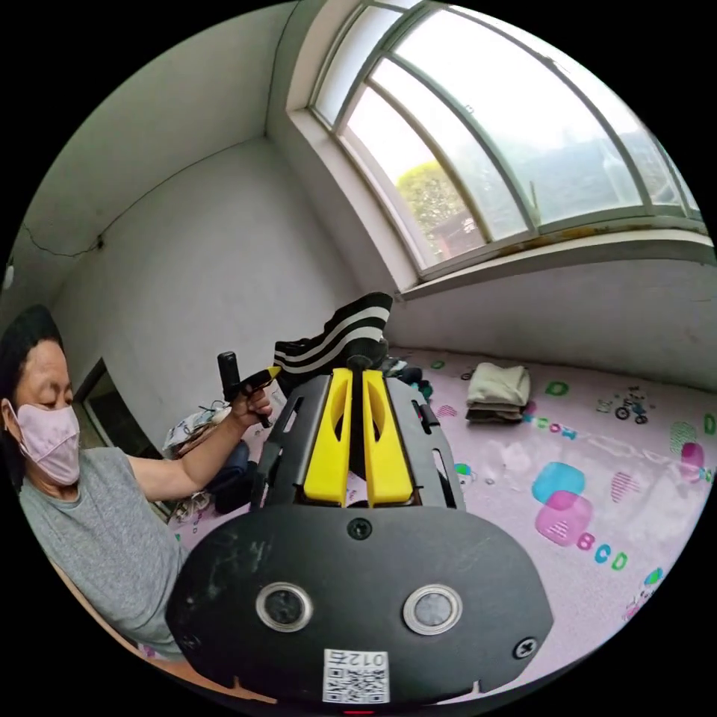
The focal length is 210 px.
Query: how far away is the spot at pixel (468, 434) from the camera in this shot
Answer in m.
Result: 0.626m.
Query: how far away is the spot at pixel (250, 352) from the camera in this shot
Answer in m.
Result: 1.680m.
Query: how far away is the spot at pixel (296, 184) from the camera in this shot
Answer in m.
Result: 1.553m.
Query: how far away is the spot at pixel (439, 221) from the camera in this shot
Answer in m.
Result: 1.185m.
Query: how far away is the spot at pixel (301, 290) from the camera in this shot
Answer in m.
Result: 1.785m.
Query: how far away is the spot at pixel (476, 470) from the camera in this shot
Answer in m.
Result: 0.495m.
